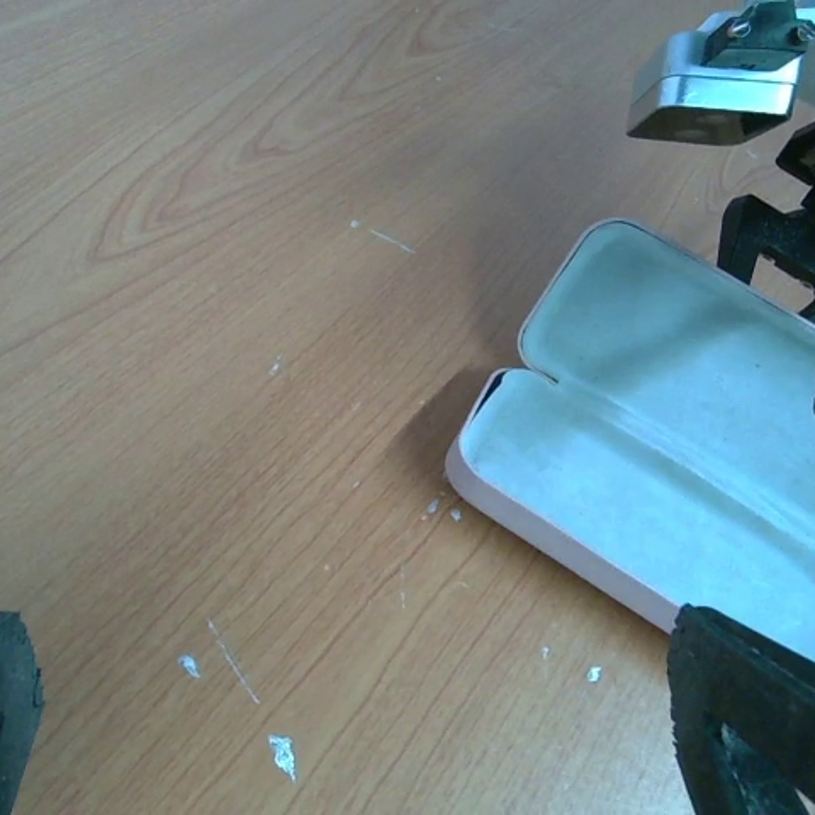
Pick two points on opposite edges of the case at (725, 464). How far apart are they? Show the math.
Actual size ≈ 12.2 cm
Edge pixels: (639, 613), (809, 323)
Size in the image = √((809 - 639)² + (613 - 323)²) = 336 px
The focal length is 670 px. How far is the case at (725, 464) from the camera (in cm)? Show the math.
Depth = focal length × actual size / size in the image = 670 × 12.2 / 336 = 24.3 cm
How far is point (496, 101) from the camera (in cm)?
38.7
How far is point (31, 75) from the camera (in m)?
0.320
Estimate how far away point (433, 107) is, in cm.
37.2
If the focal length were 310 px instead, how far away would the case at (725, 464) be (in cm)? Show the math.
Depth = focal length × actual size / size in the image = 310 × 12.2 / 336 = 11.3 cm
